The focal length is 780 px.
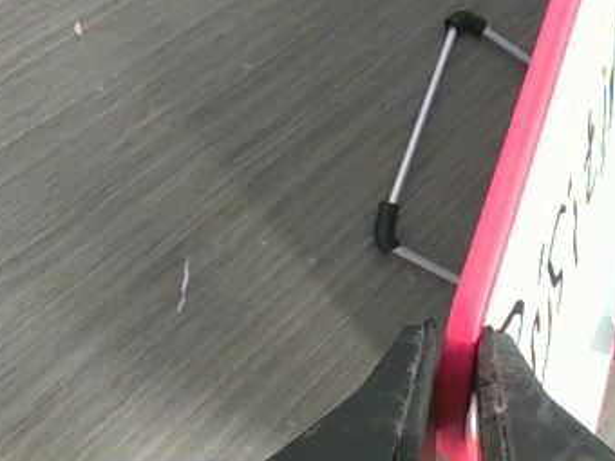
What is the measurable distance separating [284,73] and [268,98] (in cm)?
1.7

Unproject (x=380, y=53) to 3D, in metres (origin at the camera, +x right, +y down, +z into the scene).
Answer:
(0.041, -0.096, 0.427)

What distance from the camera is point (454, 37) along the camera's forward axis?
0.445 m

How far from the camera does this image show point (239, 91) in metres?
0.395

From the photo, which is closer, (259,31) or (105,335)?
(105,335)

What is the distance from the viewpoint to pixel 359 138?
0.413 meters

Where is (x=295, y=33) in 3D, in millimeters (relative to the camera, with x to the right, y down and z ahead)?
(-4, -101, 413)

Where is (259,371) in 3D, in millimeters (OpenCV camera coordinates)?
(-20, 65, 371)

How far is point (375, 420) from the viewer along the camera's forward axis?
96 mm

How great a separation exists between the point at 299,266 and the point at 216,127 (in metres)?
0.077

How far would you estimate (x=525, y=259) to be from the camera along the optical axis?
156 mm

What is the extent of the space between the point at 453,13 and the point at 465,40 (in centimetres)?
1.7

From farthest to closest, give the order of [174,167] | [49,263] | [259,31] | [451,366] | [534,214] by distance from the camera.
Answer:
[259,31] → [174,167] → [49,263] → [534,214] → [451,366]

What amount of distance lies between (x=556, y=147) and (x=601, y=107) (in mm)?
44

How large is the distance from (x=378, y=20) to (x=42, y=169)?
18.8 centimetres

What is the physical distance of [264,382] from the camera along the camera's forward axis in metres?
0.370

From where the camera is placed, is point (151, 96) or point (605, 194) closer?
point (605, 194)

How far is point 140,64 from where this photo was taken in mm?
382

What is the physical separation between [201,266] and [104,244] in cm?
4.2

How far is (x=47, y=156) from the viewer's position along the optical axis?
360mm

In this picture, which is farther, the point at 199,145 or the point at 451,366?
the point at 199,145

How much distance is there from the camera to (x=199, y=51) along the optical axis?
0.393 m

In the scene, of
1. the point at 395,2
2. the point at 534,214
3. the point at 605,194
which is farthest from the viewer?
the point at 395,2
